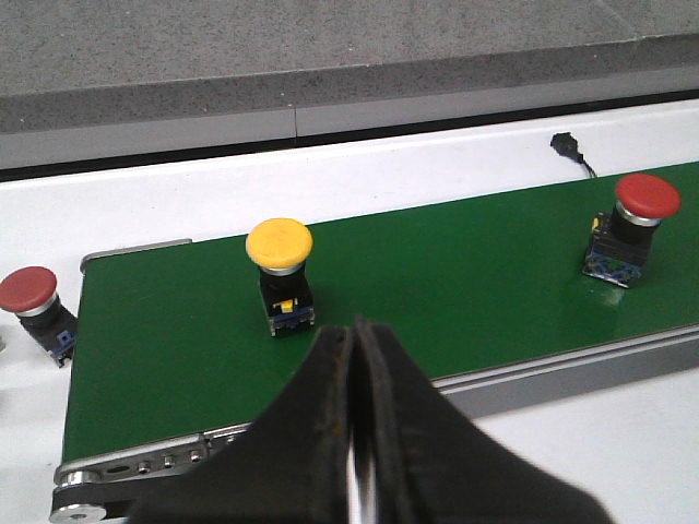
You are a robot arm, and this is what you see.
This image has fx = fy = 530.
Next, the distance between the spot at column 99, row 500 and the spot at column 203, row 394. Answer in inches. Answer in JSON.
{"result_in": 2.9}
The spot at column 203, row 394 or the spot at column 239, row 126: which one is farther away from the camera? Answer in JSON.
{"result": "spot at column 239, row 126"}
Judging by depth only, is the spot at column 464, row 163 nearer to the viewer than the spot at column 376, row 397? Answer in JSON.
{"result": false}
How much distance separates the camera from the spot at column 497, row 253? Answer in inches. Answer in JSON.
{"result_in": 15.6}
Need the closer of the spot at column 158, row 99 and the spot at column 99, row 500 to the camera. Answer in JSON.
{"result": "spot at column 99, row 500"}
